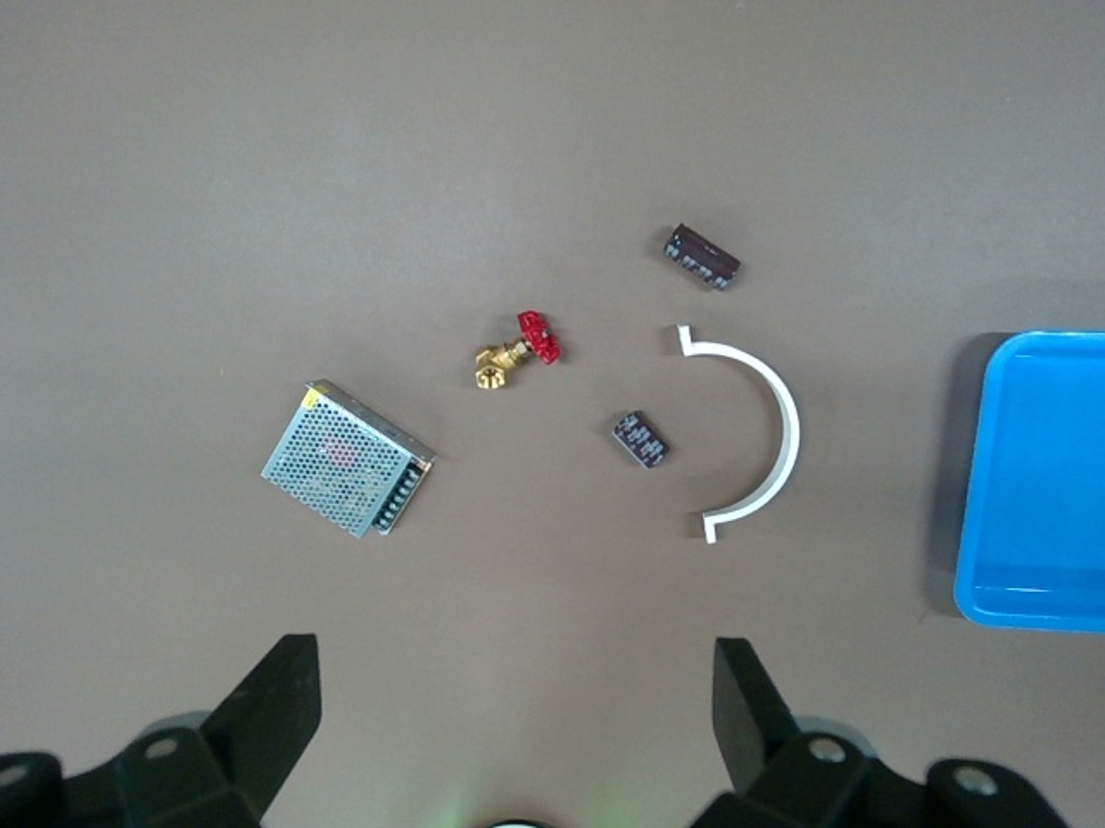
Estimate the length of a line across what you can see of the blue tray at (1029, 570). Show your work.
Actual size ≈ 26.3 cm
Edge pixels: (1029, 333), (1029, 627)
Size in the image = 627 - 333 = 294 px
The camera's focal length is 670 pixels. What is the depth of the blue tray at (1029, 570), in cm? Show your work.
Depth = focal length × actual size / size in the image = 670 × 26.3 / 294 = 59.9 cm
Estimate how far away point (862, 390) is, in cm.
59.5
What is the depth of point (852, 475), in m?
0.610
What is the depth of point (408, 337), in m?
0.616
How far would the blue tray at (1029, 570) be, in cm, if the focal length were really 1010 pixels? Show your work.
Depth = focal length × actual size / size in the image = 1010 × 26.3 / 294 = 90.4 cm
